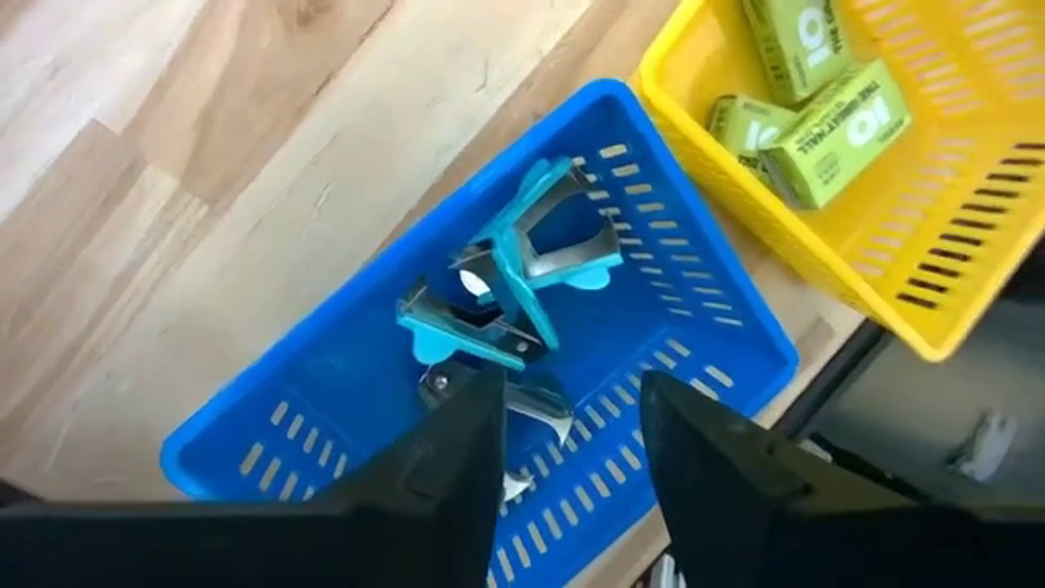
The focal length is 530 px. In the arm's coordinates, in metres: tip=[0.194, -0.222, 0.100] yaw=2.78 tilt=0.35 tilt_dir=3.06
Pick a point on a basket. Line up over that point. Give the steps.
Basket: at (916, 244)
Spot straight below the gripper: (478, 296)
Gap right in the image: about 0.180 m
Gap up in the image: about 0.013 m
Image right, in the arm's axes = (cos(yaw), sin(yaw)) = (cos(2.78), sin(2.78)) = (-0.935, 0.354)
Image up, in the arm's axes = (-sin(yaw), cos(yaw)) = (-0.354, -0.935)
Move = gap right * image right + gap up * image up = 0.180 * (-0.935, 0.354) + 0.013 * (-0.354, -0.935) = (-0.173, 0.052) m
Goal = tip + move = (0.194, -0.222) + (-0.173, 0.052) = (0.021, -0.170) m
Length of the move = sqrt((-0.173)^2 + 0.052^2) = 0.181 m
Lined up already (within 0.02 m)? 0.181 >= 0.02, so no
